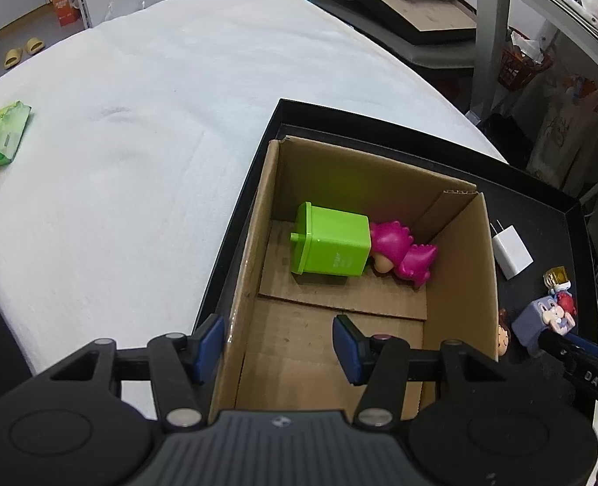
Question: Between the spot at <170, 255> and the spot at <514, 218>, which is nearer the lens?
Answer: the spot at <170, 255>

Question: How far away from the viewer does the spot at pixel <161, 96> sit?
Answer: approx. 34.6cm

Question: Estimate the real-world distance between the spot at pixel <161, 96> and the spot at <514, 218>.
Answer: approx. 44.3cm

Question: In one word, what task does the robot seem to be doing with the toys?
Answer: Packing

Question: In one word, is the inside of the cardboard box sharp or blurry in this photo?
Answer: Sharp

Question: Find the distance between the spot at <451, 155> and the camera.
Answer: approx. 32.1cm

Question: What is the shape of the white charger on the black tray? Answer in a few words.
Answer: A rectangular block with prongs

